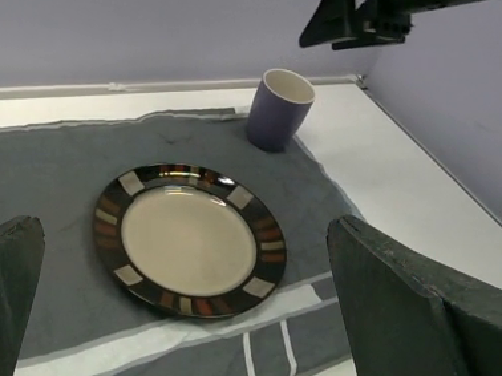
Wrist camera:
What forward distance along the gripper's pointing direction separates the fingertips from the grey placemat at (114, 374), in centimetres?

6.3 centimetres.

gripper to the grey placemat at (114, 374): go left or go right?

Left.

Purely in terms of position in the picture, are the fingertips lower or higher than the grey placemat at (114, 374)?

Higher.

